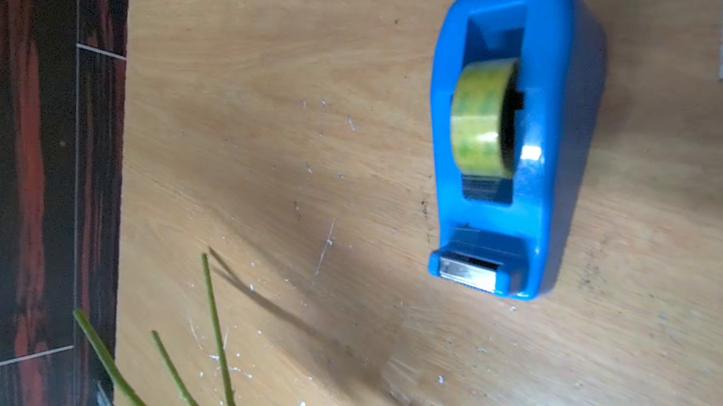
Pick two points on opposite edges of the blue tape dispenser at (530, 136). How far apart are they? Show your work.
Real size ≈ 6.5 cm
Edge pixels: (431, 115), (588, 149)
Size in pixels = √((588 − 431)² + (149 − 115)²) = 161 px
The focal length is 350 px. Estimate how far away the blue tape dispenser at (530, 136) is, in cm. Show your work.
Depth = focal length × real size ÷ size in pixels = 350 × 6.5 ÷ 161 = 14.1 cm
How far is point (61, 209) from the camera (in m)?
0.555
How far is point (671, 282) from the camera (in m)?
0.138
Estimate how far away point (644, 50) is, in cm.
14.0
